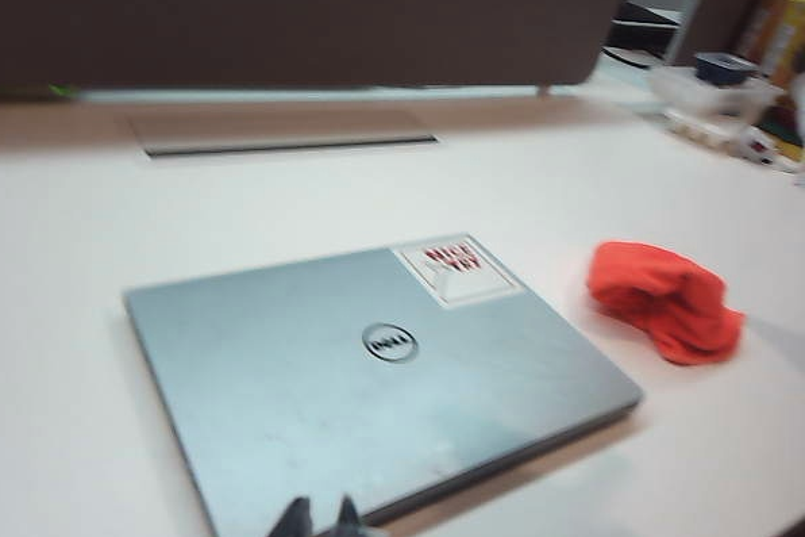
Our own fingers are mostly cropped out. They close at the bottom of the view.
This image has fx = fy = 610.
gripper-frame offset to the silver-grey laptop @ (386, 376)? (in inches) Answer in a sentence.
The gripper should go 0.3 in right, 7.5 in down and 10.9 in forward.
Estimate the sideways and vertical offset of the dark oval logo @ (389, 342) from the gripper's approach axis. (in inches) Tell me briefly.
Move 0.4 in right and 7.3 in down.
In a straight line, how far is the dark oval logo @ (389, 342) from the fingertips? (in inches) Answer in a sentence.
From the fingertips, the distance to the dark oval logo @ (389, 342) comes to 14.3 in.
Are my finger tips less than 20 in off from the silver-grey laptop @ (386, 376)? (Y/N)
Y
